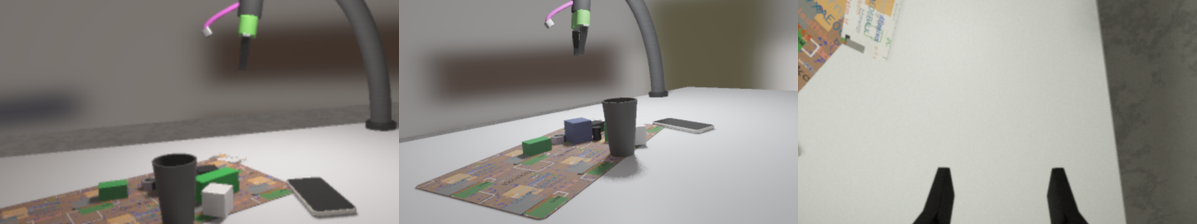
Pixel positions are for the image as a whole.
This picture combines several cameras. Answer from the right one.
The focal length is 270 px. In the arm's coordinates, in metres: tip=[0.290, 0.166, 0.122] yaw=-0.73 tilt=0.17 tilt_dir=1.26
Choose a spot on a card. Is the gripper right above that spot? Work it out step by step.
Card: at (870, 14)
Where the gripper would land: (1014, 55)
Error right in the picture ≈ -0.158 m
Error up in the picture ≈ 0.044 m
Picture right, in the arm's axes = (cos(yaw), sin(yaw)) = (cos(-0.73), sin(-0.73)) = (0.745, -0.667)
Picture up, in the arm's axes = (-sin(yaw), cos(yaw)) = (0.667, 0.745)
Move = error right × picture right + error up × picture up = -0.158 × (0.745, -0.667) + 0.044 × (0.667, 0.745) = (-0.088, 0.138) m
New position = tip + move = (0.290, 0.166) + (-0.088, 0.138) = (0.202, 0.304) m
Distance to move = √((-0.088)² + 0.138²) = 0.164 m
Lined up (within 0.02 m)? 0.164 ≥ 0.02, so no
